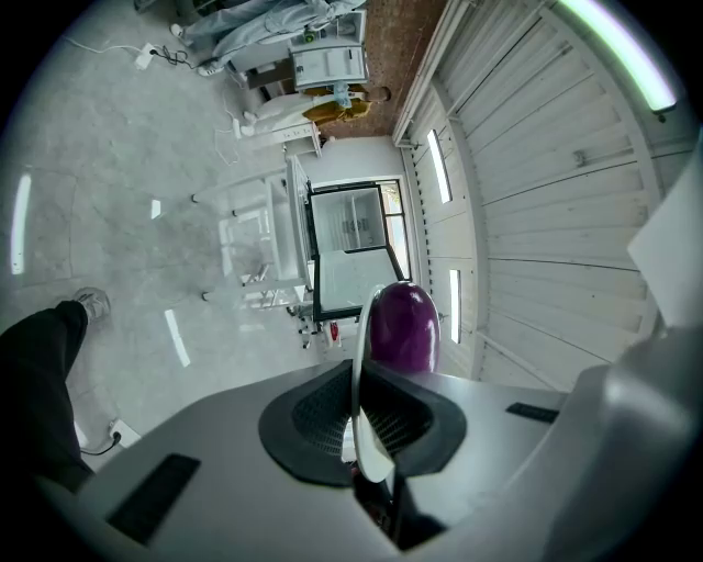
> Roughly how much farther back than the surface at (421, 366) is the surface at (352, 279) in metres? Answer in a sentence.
My estimate is 0.726 m.
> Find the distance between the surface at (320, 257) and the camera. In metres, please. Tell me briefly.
0.886 m, roughly.
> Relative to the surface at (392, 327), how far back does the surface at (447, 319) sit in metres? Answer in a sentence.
The surface at (447, 319) is 3.020 m farther back.
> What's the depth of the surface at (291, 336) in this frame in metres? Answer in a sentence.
I'd estimate 2.279 m.
